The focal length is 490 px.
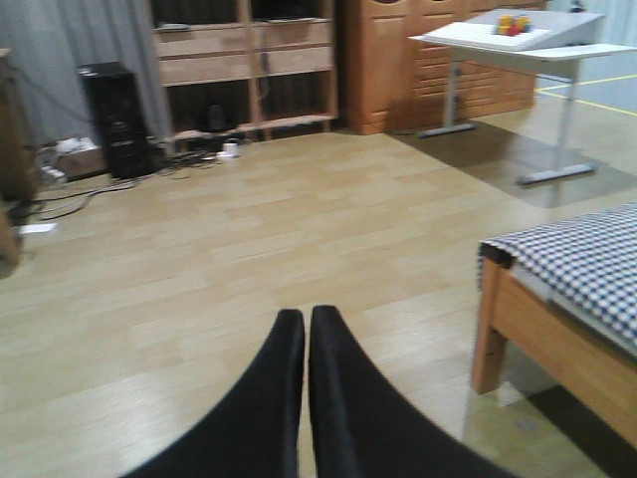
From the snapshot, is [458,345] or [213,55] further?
[213,55]

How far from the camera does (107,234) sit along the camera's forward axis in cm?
226.4

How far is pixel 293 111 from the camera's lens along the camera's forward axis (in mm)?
3789

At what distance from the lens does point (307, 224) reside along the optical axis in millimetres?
2268

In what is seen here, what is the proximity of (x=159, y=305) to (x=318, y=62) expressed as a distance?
7.286 feet

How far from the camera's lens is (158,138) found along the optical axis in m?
3.555

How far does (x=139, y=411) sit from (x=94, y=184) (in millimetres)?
1886

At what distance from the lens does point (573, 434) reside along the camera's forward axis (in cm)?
118.9

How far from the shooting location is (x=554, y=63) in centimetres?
245.3

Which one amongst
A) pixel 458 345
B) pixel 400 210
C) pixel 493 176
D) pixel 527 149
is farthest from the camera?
pixel 527 149

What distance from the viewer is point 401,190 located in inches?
102.30

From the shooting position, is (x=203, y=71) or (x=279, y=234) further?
(x=203, y=71)

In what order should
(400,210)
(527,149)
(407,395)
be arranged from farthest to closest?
1. (527,149)
2. (400,210)
3. (407,395)

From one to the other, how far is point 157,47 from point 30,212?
121.3 cm

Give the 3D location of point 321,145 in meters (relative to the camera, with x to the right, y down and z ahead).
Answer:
(0.099, -0.498, 3.354)

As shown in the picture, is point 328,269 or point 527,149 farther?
point 527,149

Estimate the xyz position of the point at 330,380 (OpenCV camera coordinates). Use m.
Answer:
(0.004, 0.030, 0.090)

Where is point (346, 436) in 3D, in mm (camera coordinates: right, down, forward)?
(6, 33, 76)

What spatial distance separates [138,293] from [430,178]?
1.668 m

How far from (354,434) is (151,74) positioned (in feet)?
11.956

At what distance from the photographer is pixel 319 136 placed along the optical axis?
355.6cm

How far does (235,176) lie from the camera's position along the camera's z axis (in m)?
2.872

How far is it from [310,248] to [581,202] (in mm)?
1348
